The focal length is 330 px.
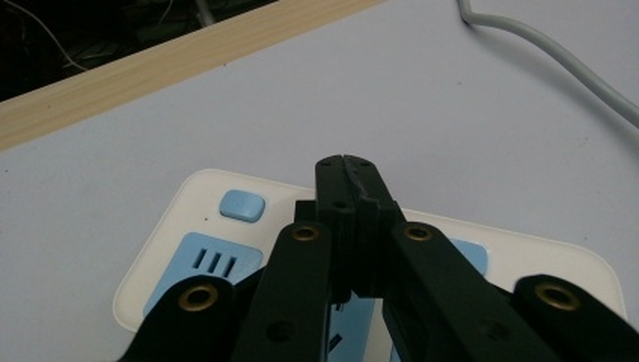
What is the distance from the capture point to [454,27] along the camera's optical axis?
0.786ft

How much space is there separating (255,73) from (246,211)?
137 mm

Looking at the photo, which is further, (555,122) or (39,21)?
(39,21)

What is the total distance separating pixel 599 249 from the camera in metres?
0.140

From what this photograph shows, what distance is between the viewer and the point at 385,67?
222 millimetres

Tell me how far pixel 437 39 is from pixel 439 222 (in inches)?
6.53

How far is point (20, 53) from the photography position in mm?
1475

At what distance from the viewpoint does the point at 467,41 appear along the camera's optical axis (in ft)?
0.752

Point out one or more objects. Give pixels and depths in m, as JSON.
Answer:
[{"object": "strip", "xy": [196, 227], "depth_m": 0.132}]

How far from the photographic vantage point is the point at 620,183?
0.157m

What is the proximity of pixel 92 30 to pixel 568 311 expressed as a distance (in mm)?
2079

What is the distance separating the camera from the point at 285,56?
0.240 m

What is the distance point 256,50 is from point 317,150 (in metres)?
0.117

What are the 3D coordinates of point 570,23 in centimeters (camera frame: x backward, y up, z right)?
(-23.0, 11.2, 17.8)

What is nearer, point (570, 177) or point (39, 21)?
point (570, 177)

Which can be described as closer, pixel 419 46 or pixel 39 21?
pixel 419 46

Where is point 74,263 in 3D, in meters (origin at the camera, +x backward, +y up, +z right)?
(-0.160, -0.040, -0.121)

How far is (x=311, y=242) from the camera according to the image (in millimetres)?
69
